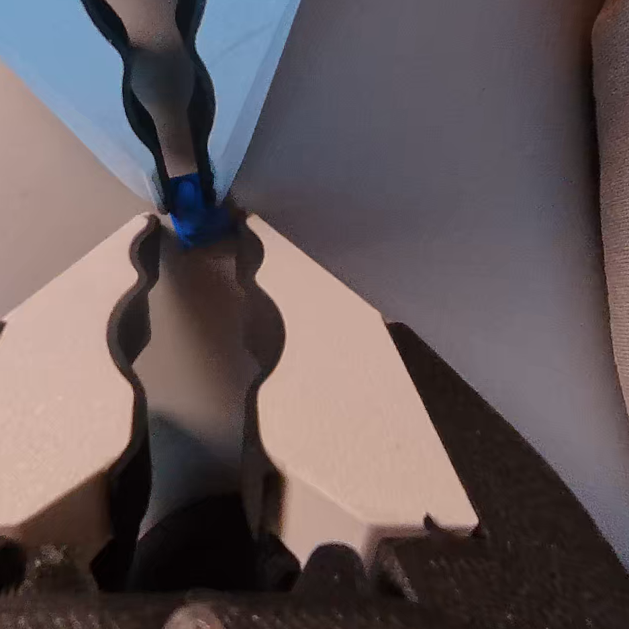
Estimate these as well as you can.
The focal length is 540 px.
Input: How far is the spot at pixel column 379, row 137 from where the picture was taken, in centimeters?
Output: Approx. 16.3cm
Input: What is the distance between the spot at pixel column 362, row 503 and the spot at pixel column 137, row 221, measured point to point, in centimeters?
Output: Approx. 7.9cm
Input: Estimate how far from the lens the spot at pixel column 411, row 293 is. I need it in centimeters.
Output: Approx. 16.5cm
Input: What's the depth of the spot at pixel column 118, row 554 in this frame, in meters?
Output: Approx. 0.143m
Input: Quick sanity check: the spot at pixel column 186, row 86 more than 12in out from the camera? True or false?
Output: False
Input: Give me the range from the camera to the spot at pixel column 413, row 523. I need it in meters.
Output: Approx. 0.071m
